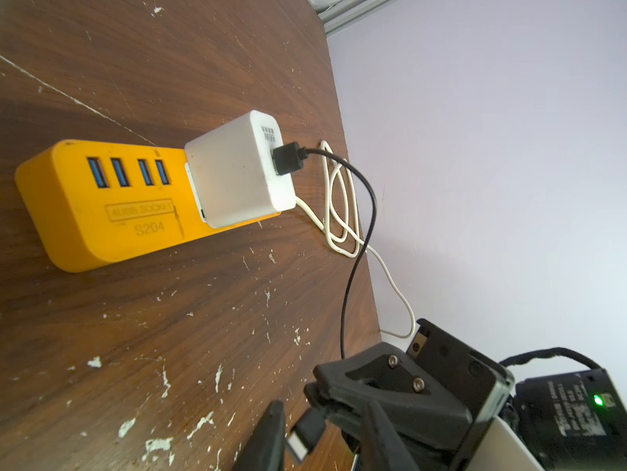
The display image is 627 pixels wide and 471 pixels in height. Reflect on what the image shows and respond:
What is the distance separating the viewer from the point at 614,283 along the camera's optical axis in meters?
0.455

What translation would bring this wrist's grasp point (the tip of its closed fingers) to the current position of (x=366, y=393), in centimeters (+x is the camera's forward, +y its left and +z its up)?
(2.6, -2.2, -1.1)

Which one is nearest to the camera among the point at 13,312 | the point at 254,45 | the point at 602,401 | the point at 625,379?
the point at 13,312

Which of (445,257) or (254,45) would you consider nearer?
(254,45)

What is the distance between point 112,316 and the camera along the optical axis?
13.5 cm

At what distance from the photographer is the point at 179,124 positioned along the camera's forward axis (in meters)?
0.197

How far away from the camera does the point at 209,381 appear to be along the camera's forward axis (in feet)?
0.588

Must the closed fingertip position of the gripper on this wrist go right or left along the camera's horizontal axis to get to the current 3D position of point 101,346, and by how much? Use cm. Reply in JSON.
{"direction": "left", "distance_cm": 10.6}

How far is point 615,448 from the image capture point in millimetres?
132

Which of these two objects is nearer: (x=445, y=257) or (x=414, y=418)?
(x=414, y=418)

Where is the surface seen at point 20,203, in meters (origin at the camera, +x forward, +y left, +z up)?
(0.115, 0.122, 0.012)

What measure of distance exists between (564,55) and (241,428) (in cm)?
69.8

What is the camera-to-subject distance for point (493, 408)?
0.435ft

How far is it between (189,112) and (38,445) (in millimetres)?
195

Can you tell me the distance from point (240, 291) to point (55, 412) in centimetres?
12.6

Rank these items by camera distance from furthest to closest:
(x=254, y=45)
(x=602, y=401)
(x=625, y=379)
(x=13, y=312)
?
(x=625, y=379)
(x=254, y=45)
(x=602, y=401)
(x=13, y=312)

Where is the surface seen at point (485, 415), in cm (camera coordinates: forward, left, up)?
(13.0, -9.1, -8.9)

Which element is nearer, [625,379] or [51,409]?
[51,409]

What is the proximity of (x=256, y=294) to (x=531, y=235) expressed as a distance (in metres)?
0.543

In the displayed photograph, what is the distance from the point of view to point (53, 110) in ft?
0.434

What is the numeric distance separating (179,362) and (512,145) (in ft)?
2.022

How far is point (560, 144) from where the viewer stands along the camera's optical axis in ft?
1.552

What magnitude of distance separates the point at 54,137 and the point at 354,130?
0.555m

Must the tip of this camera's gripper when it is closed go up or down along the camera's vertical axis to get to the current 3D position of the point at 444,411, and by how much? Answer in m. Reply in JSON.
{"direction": "down", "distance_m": 0.024}

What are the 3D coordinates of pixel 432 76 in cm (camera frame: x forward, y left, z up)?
(54.3, -23.9, 29.3)

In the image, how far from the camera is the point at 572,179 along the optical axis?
1.544ft

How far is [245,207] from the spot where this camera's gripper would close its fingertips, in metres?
0.100
